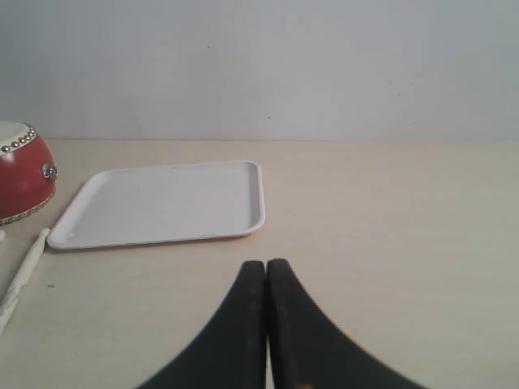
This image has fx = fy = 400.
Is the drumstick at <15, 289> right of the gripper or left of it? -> I'd say left.
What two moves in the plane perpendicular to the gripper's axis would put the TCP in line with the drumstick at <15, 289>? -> It's 253 mm left and 183 mm down in the gripper's frame.
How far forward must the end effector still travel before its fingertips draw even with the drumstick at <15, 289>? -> Something like 257 mm.
